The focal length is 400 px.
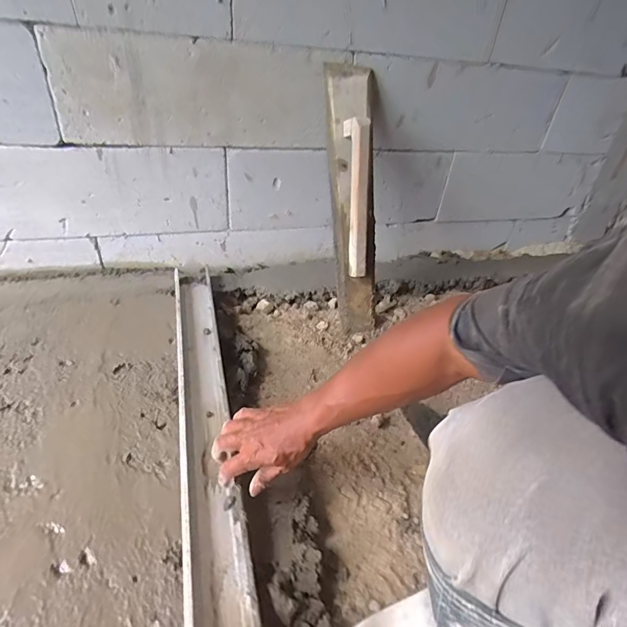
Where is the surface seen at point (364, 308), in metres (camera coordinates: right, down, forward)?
(0.120, -0.012, 0.940)

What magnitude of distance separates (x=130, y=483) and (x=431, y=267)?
0.97 metres

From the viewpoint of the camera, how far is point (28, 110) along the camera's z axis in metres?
0.76

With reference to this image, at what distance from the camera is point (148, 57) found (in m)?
0.77

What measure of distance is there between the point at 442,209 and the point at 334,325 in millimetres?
515

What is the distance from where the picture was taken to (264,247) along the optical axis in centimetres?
107.9

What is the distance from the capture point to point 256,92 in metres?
0.85

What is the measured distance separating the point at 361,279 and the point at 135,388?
0.52 metres

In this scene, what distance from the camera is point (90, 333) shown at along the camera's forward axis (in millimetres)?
818

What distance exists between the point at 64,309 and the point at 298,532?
2.217 ft

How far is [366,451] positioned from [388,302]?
1.534 ft

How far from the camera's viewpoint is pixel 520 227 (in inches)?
51.67

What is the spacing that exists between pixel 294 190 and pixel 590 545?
93.6cm

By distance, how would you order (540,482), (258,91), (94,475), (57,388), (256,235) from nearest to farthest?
1. (540,482)
2. (94,475)
3. (57,388)
4. (258,91)
5. (256,235)

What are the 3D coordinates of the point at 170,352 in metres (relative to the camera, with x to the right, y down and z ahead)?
(-0.278, 0.075, 0.784)

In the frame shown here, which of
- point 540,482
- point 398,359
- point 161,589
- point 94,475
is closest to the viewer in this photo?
point 540,482

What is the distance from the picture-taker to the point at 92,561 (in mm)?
487

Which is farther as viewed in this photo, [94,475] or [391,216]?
[391,216]

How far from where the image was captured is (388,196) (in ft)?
3.62

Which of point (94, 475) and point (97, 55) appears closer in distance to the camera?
point (94, 475)

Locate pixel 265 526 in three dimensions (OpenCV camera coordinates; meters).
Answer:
(-0.063, 0.282, 0.533)

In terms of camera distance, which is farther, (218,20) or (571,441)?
(218,20)

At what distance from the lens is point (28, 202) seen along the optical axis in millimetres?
853
